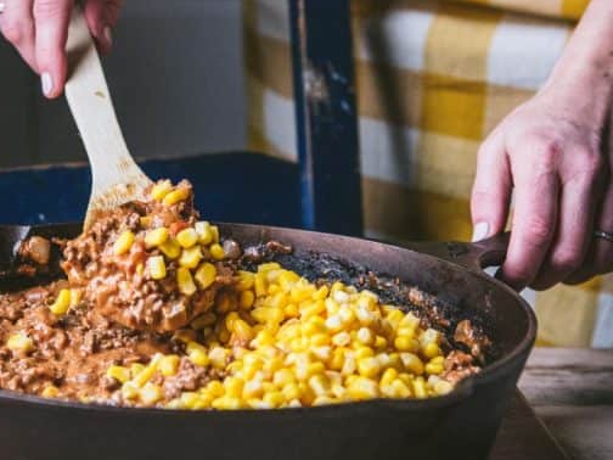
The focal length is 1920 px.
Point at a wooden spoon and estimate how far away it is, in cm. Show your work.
Pixel: (99, 127)
Endpoints: (74, 10), (118, 205)
Size in the image = sqrt((118 - 74)^2 + (205 - 10)^2) = 200 px
Real size ≈ 9.4 cm
Depth = focal length * real size / size in the image = 1920 * 9.4 / 200 = 90.2 cm
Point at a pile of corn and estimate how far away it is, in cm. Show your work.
Pixel: (296, 349)
Endpoints: (111, 369), (439, 342)
Size in the image = sqrt((439 - 111)^2 + (369 - 342)^2) = 329 px
Real size ≈ 13.8 cm
Depth = focal length * real size / size in the image = 1920 * 13.8 / 329 = 80.5 cm
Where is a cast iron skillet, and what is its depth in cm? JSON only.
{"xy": [175, 449], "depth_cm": 70.6}
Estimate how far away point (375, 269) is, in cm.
89.2
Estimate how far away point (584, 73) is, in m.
0.934
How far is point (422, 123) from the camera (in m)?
1.248
